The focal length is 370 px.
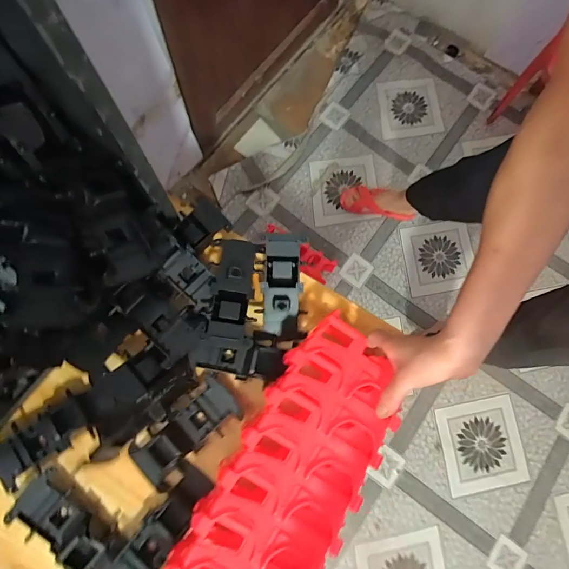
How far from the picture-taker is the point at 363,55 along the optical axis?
1305 mm

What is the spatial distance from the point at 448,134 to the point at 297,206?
603mm

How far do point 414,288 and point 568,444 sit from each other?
57.7 cm

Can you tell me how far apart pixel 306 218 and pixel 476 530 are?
951mm

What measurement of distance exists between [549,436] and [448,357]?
2.966ft

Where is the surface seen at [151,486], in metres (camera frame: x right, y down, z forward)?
(-0.172, 0.261, 0.479)

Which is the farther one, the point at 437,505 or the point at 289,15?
the point at 289,15

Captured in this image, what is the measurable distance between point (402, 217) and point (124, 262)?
947 millimetres

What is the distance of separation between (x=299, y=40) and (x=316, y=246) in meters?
0.72

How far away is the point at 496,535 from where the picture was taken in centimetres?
94.3

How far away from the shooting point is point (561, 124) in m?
0.28

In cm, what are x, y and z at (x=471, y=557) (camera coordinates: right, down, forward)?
(46.7, 68.1, 92.5)

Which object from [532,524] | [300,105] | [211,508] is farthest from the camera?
[300,105]

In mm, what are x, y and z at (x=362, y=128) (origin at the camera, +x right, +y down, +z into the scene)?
(262, -522, 1243)

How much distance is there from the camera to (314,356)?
43.9 cm

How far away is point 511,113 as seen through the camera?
4.321ft

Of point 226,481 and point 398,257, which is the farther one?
point 398,257

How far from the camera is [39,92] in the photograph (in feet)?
1.18

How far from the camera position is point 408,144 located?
4.129ft

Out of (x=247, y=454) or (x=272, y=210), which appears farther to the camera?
(x=272, y=210)

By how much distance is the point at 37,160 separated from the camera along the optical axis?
1.222 ft

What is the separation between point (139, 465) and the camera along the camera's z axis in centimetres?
48.4

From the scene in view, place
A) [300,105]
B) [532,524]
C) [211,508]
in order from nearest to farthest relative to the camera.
[211,508], [532,524], [300,105]
